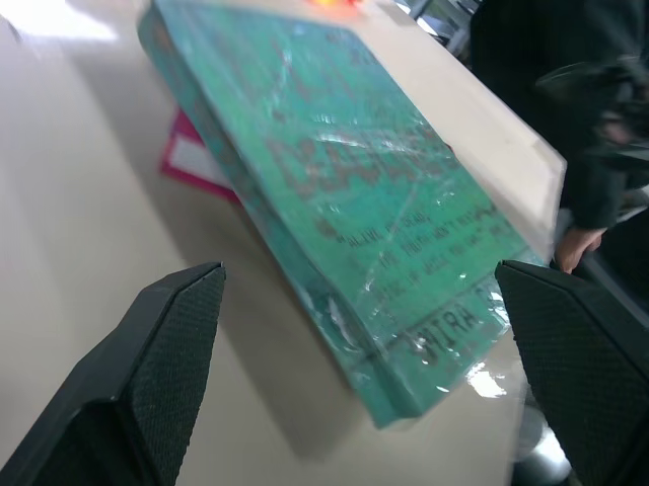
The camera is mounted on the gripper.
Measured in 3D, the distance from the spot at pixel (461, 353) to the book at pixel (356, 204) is 75 mm.
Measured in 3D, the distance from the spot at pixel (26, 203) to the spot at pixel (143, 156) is 60 mm.
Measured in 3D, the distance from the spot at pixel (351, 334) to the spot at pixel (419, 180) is 111 mm.
